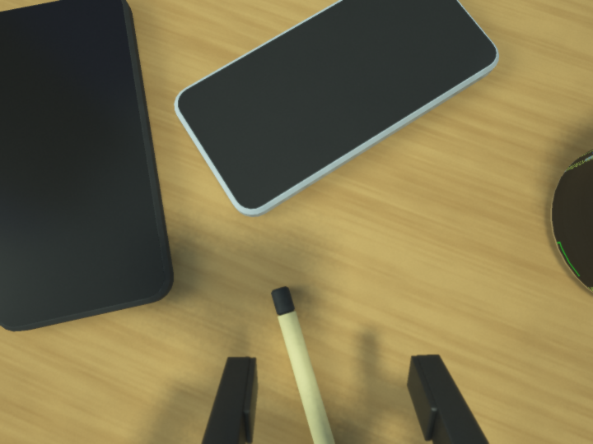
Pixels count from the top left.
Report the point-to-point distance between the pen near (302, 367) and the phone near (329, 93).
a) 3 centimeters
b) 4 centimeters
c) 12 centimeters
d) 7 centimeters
c)

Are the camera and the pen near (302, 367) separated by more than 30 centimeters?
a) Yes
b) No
b)

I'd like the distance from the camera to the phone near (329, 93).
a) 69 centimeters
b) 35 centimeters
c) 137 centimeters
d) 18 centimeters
d)

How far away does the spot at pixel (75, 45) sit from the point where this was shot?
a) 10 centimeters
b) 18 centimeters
b)

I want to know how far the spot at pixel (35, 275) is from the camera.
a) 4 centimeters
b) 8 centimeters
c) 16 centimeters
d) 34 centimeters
c)

